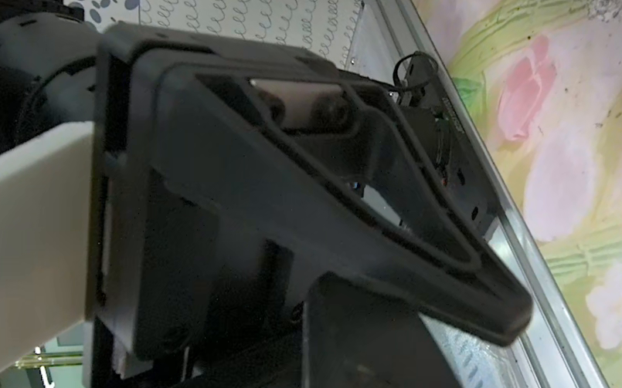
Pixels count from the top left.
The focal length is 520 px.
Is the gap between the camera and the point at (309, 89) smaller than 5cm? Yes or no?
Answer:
No.
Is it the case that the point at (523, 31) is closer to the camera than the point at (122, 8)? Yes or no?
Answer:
Yes.
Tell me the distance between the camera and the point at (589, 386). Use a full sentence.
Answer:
The point at (589, 386) appears at a camera distance of 25.5cm.
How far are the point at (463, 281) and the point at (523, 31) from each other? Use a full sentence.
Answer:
The actual distance between the point at (463, 281) and the point at (523, 31) is close to 29.0cm.
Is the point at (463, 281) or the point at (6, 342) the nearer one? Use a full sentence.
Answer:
Of the point at (463, 281) and the point at (6, 342), nearest the camera position is the point at (463, 281).
